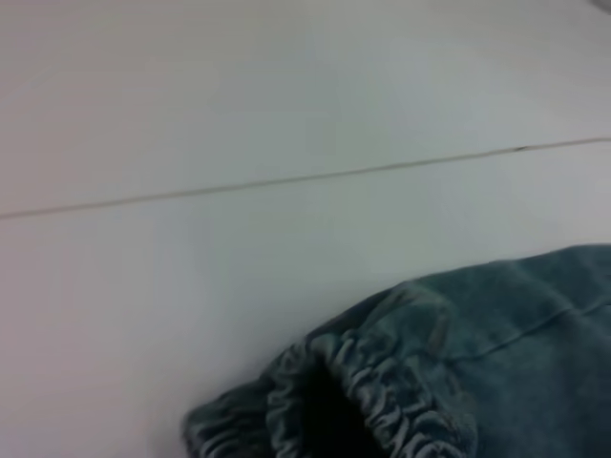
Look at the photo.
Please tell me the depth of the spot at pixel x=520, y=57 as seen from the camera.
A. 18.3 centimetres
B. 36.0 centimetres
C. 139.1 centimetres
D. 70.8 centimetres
D. 70.8 centimetres
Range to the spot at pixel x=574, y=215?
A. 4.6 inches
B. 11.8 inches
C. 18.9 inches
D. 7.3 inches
C. 18.9 inches
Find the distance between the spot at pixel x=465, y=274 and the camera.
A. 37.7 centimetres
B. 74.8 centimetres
A. 37.7 centimetres
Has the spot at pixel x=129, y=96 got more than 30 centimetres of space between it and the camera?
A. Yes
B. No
A. Yes
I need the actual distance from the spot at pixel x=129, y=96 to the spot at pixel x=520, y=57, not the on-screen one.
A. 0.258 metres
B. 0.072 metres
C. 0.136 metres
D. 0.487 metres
D. 0.487 metres
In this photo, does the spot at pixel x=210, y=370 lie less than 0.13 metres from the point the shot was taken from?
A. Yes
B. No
B. No
